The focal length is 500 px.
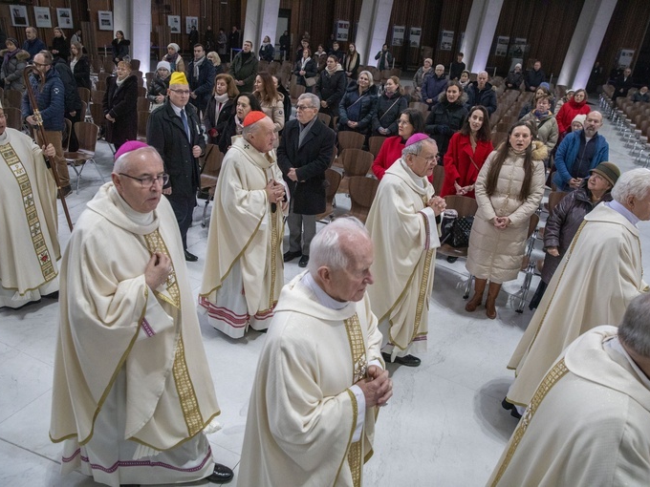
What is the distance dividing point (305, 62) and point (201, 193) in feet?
27.6

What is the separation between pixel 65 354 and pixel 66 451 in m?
0.67

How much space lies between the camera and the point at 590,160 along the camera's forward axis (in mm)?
5843

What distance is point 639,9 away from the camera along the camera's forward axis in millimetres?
20357

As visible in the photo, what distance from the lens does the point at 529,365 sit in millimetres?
3389

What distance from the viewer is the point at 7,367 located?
12.2 feet

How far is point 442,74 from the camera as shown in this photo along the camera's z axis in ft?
34.3

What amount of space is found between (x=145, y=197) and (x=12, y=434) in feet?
6.39

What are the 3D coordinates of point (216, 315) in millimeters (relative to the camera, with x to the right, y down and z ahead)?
(-932, 620, 4320)

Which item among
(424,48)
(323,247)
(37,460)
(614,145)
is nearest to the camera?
(323,247)

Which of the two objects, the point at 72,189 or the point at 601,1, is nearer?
the point at 72,189

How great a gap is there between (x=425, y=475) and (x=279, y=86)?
6.19 meters

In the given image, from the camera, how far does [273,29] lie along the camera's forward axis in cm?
1627

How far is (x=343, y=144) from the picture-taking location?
26.1ft

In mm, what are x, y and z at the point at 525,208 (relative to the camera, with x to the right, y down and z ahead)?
(1819, -317, 4583)

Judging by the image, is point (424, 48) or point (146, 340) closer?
point (146, 340)

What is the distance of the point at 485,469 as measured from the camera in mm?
3245

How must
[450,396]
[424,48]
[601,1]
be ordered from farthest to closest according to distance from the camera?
[424,48] → [601,1] → [450,396]

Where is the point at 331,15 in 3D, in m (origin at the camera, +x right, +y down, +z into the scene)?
(0.28, -10.13, 22.38)

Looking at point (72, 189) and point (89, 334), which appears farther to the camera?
point (72, 189)

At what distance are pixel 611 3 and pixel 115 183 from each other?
19.1 metres

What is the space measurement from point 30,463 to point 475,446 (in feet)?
9.17

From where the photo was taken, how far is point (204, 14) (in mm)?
20461
